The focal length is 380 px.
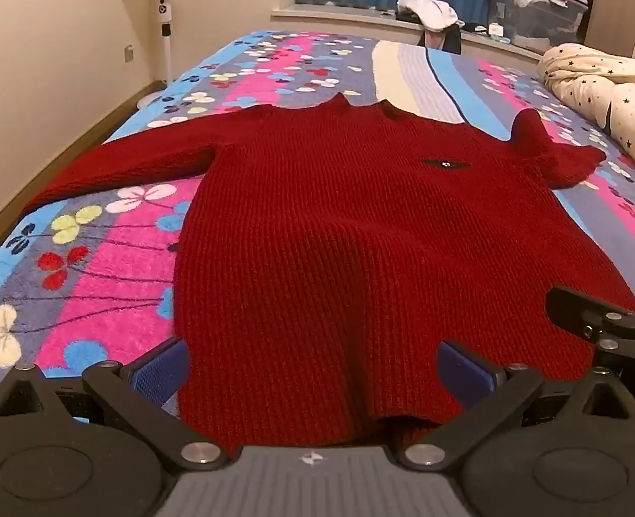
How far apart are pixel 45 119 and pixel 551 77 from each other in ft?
6.852

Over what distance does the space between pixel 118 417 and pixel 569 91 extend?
151.5cm

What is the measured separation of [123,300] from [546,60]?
64.14 inches

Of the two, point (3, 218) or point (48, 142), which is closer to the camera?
point (3, 218)

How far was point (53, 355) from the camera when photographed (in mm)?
212

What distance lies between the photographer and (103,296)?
25.8 cm

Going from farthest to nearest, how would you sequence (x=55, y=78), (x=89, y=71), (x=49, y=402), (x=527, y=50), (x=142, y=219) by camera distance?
1. (x=527, y=50)
2. (x=89, y=71)
3. (x=55, y=78)
4. (x=142, y=219)
5. (x=49, y=402)

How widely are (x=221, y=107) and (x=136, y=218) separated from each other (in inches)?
13.50

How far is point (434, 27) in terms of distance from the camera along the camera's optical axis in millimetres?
1741

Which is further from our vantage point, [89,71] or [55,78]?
[89,71]

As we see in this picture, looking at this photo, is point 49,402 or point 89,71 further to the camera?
point 89,71

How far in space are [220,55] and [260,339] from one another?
0.982 m

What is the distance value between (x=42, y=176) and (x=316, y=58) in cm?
123.4

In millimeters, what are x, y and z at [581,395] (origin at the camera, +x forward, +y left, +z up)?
(70, -62, -33)

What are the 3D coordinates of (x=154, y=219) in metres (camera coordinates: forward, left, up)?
(0.337, 0.154, 0.037)

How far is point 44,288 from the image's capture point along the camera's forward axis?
0.255m

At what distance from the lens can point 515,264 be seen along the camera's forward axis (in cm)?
30.9

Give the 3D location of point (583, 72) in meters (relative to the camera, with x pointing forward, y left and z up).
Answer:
(1.009, -0.966, 0.667)

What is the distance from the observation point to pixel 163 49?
1824 millimetres

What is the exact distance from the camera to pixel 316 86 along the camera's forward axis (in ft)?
2.421

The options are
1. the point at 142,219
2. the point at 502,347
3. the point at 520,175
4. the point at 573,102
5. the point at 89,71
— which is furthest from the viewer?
the point at 89,71

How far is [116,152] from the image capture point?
0.420 m

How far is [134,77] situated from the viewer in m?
1.855
